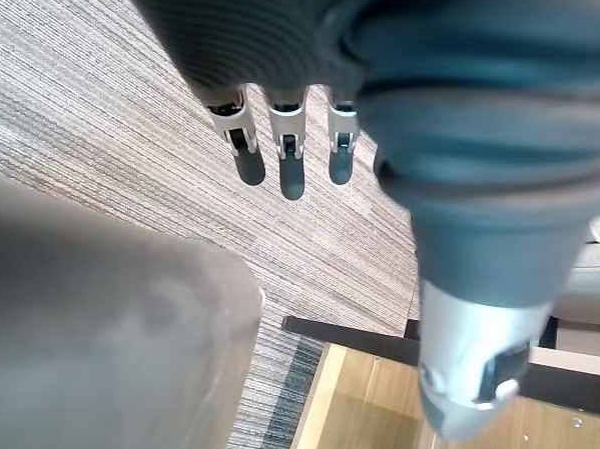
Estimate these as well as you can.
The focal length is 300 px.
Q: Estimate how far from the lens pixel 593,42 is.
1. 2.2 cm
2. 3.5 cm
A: 2
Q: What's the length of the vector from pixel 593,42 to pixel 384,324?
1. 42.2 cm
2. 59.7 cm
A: 2
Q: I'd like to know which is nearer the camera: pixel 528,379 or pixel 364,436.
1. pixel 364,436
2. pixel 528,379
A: 2
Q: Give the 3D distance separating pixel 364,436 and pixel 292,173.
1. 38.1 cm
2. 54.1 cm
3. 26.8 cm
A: 1
